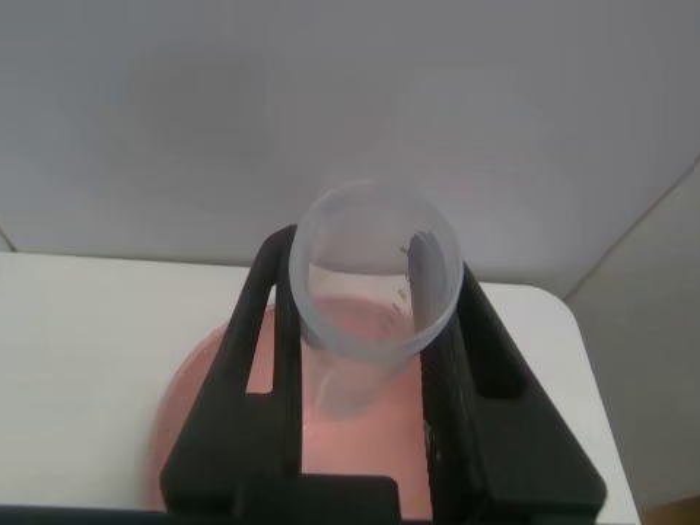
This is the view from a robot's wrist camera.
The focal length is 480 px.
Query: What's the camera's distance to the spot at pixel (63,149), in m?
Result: The depth is 0.238 m.
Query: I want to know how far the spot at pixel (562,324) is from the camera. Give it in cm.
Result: 33.3 cm from the camera.
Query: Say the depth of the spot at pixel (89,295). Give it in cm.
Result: Roughly 29.6 cm from the viewpoint.
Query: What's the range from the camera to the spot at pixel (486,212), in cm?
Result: Somewhere near 29.0 cm.
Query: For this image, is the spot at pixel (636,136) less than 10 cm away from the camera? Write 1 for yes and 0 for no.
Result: 0
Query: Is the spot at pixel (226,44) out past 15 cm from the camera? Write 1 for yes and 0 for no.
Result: 1
